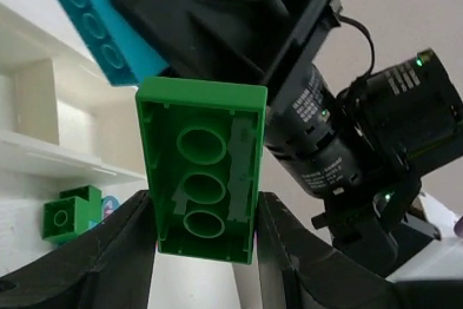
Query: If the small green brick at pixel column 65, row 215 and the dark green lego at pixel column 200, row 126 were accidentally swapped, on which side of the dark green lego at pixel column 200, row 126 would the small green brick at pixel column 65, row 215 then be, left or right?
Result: right
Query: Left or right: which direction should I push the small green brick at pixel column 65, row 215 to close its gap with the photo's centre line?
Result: right
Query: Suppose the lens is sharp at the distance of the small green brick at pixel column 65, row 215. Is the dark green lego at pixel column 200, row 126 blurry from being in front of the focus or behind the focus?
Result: in front of the focus
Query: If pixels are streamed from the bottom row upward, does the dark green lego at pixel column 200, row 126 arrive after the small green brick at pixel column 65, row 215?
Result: yes
